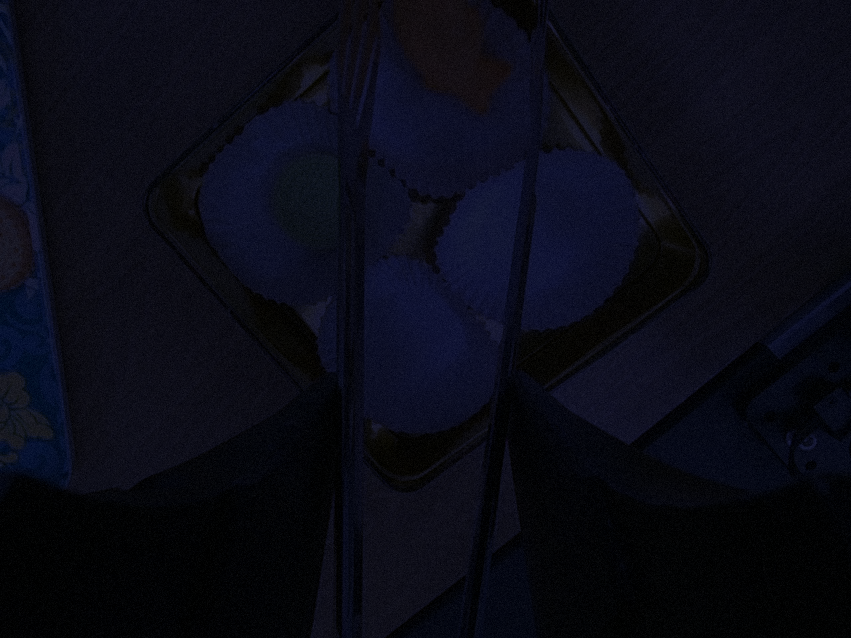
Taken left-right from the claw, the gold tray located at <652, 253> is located 4.2 inches to the right.
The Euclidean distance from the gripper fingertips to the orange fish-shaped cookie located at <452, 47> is 5.7 inches.
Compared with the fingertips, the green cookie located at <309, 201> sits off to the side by 2.1 inches to the left.
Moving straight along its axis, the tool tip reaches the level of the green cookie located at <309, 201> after 4.5 inches.
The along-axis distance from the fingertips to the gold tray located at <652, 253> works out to 3.9 inches.
